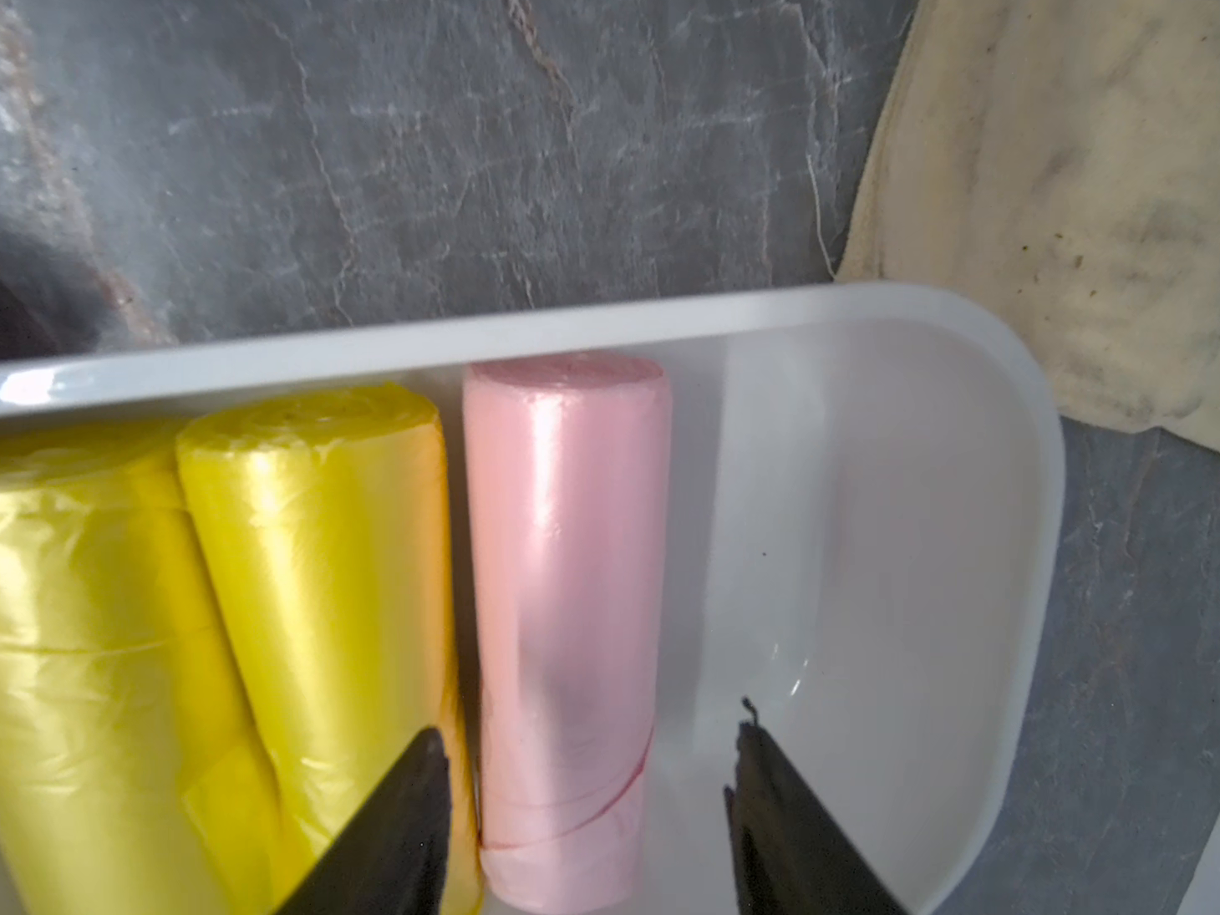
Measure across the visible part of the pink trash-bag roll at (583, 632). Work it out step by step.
Physical size ≈ 4.0 cm
Edges: (479, 637), (659, 630)
Size in the image = √((659 - 479)² + (637 - 630)²) = 180 px
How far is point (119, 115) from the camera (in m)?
0.115
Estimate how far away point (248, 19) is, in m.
0.115
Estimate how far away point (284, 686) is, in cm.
10.6
